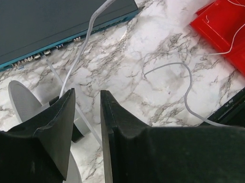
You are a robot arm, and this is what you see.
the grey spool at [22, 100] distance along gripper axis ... 2.2 inches
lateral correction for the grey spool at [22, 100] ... Left
